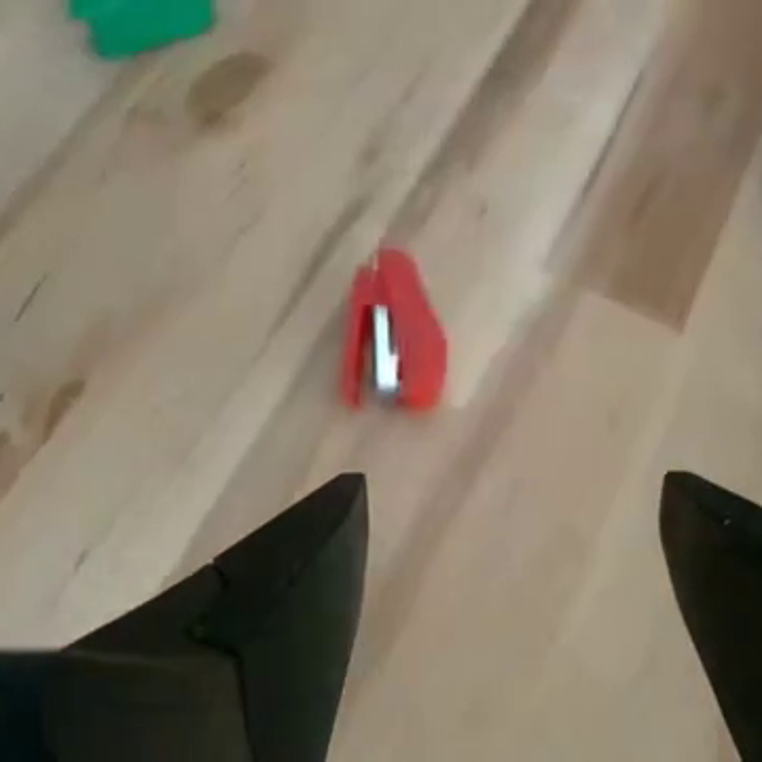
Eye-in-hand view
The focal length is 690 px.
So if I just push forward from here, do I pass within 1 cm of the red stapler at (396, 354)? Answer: No
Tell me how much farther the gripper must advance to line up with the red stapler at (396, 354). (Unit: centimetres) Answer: 6.5
